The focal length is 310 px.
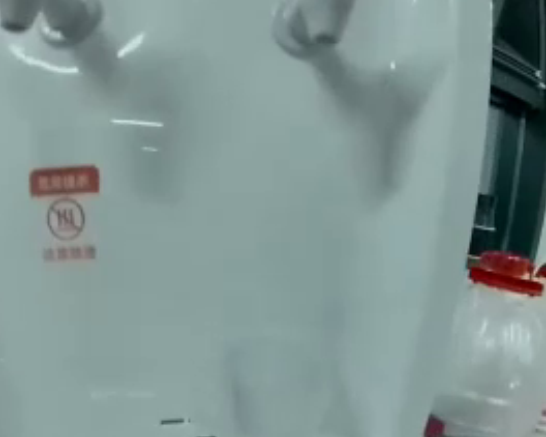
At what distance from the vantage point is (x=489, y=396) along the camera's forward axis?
0.336 m

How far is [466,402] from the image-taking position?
0.358 meters

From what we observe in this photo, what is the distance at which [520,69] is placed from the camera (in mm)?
866

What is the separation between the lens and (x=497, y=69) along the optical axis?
857 millimetres

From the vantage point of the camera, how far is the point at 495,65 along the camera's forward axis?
851mm

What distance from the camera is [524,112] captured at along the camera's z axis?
3.251ft
